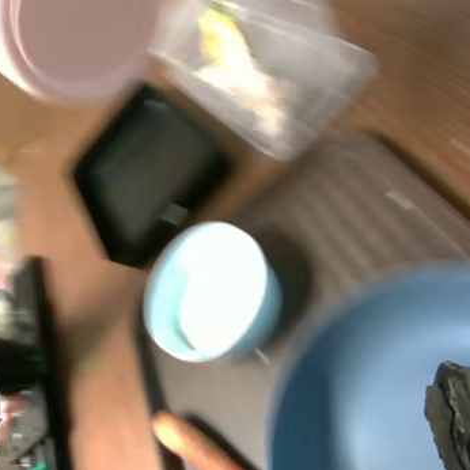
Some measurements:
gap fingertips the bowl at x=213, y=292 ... 0.32 meters
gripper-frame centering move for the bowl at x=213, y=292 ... right by 0.01 meters / down by 0.14 meters
